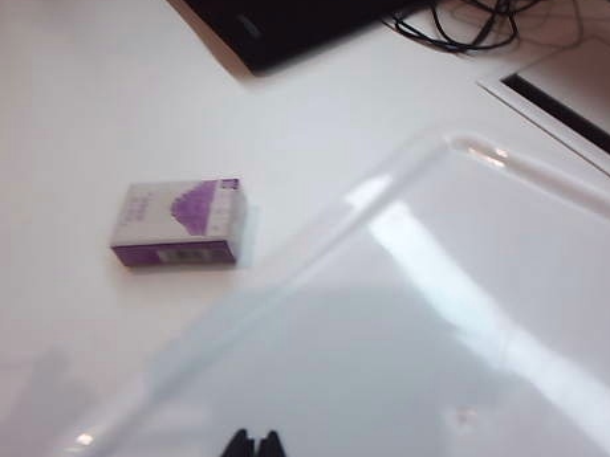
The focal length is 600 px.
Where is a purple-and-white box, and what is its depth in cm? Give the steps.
Location: (173, 223)
Edge pixels: (116, 224), (245, 220)
Size in pixels = sqrt((245 - 116)^2 + (224 - 220)^2) = 129 px
Real size: about 7.9 cm
Distance from the camera = focal length * real size / size in pixels = 600 * 7.9 / 129 = 36.7 cm
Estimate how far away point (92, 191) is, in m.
0.443
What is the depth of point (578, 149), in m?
0.404
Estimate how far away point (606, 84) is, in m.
0.444
